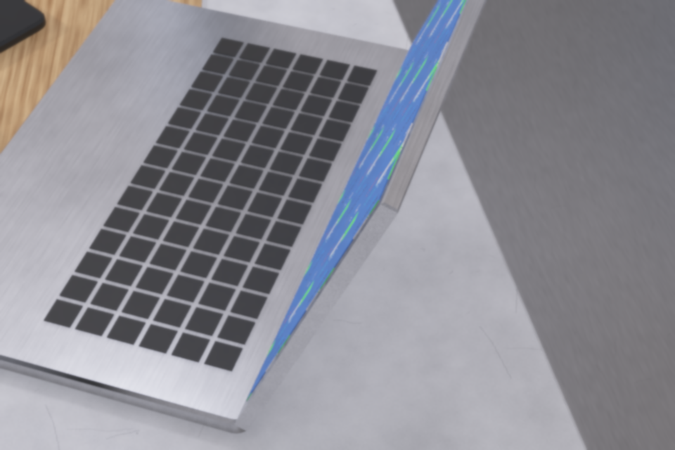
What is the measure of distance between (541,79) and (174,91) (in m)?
1.375

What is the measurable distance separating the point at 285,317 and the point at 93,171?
0.585 ft

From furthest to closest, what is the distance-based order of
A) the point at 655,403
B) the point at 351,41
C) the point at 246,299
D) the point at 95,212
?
the point at 655,403
the point at 351,41
the point at 95,212
the point at 246,299

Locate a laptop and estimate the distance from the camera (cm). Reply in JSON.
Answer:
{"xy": [206, 199], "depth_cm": 77.5}

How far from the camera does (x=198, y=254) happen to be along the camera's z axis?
2.443ft

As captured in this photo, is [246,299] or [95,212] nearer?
[246,299]

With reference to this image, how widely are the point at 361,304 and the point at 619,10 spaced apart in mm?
1658

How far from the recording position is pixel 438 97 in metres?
0.563

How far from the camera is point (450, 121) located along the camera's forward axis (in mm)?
2067

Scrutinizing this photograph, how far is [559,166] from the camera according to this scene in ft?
6.541

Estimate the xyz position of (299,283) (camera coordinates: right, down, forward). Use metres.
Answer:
(-0.021, 0.033, 0.730)

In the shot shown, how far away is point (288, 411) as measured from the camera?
686 mm

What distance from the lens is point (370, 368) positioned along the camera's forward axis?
706 millimetres

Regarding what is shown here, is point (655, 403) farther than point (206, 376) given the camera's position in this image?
Yes

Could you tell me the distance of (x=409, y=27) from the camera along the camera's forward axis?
7.336 feet

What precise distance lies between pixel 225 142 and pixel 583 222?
1.184m

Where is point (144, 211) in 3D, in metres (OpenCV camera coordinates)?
(-0.115, -0.008, 0.770)

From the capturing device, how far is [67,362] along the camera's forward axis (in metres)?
0.692
